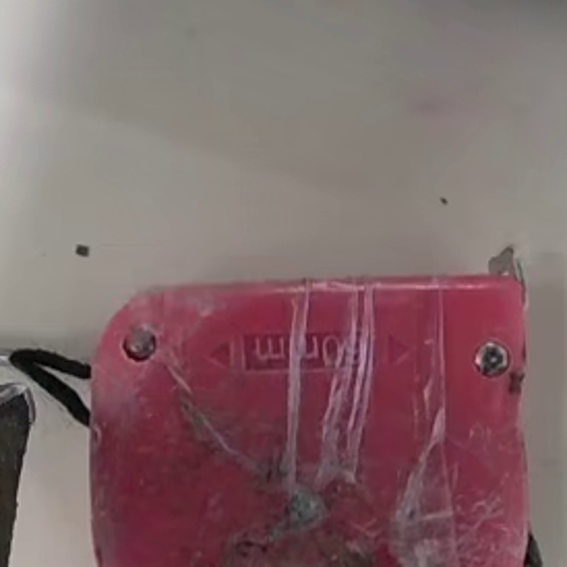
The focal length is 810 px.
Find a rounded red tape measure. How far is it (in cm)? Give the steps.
Location: (315, 487)
Edges: (92, 499), (526, 479)
Span in the image = sqrt((526 - 92)^2 + (499 - 479)^2) = 434 px
Physical span ≈ 5.2 cm
Depth = focal length * physical span / span in the image = 810 * 5.2 / 434 = 9.7 cm
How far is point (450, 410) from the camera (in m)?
0.096
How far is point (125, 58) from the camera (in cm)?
12.3
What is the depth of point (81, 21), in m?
0.124
